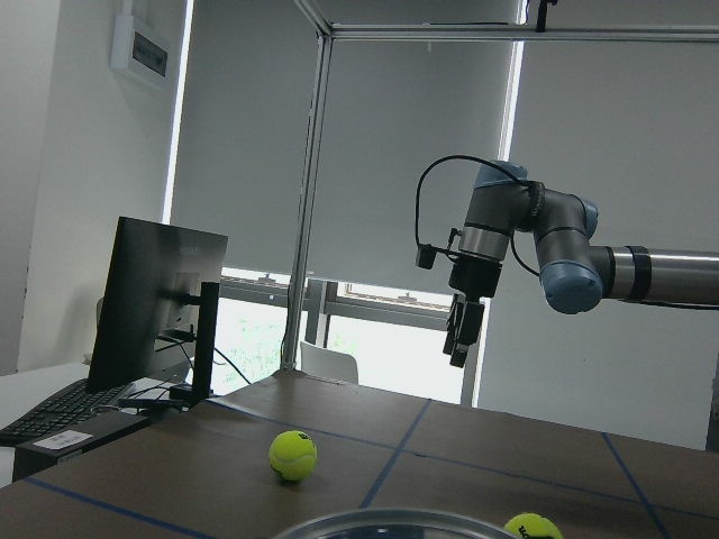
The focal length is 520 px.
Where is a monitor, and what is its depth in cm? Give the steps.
Position in the image: (153, 326)
Edges: (148, 377), (176, 225)
Apparent size = √((176 − 148)² + (377 − 225)²) = 155 px
True size ≈ 32.0 cm
Depth = focal length × true size ÷ apparent size = 520 × 32.0 ÷ 155 = 107.4 cm
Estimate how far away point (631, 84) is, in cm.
236.0
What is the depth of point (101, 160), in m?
2.44
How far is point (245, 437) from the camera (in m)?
0.88
